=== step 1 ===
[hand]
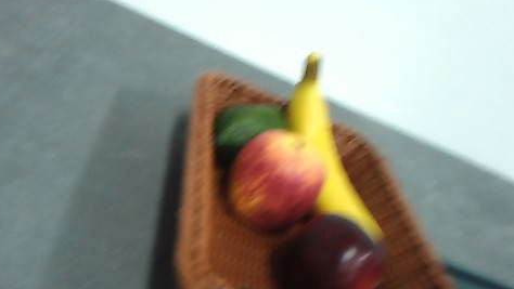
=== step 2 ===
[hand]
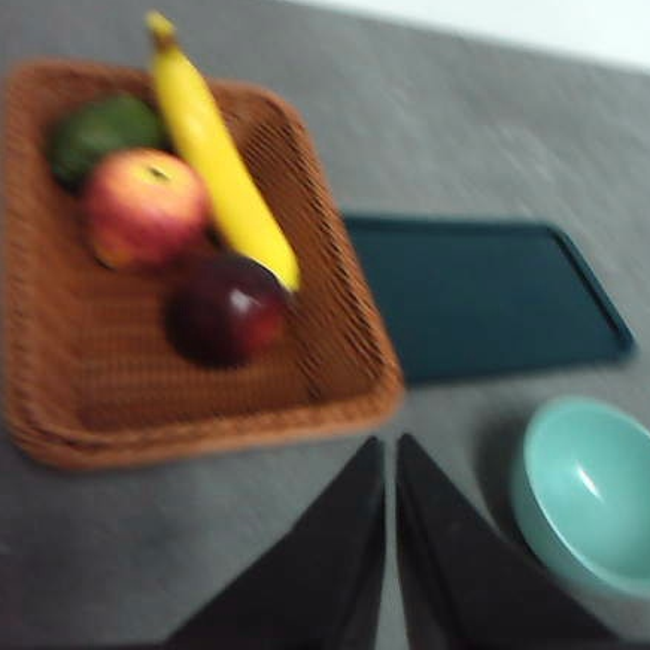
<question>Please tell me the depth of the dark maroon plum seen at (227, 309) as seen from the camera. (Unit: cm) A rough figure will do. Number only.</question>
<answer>36</answer>
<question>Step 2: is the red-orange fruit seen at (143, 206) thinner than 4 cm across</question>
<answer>no</answer>
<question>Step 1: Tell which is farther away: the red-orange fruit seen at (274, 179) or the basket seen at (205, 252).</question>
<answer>red-orange fruit</answer>
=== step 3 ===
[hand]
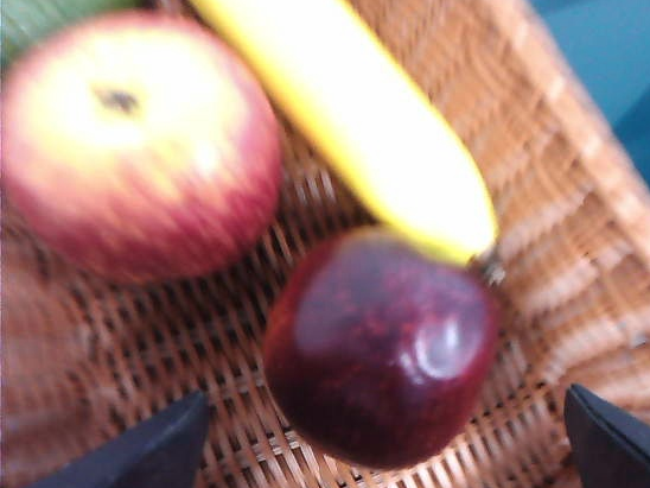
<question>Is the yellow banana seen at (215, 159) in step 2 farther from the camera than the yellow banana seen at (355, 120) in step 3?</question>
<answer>yes</answer>
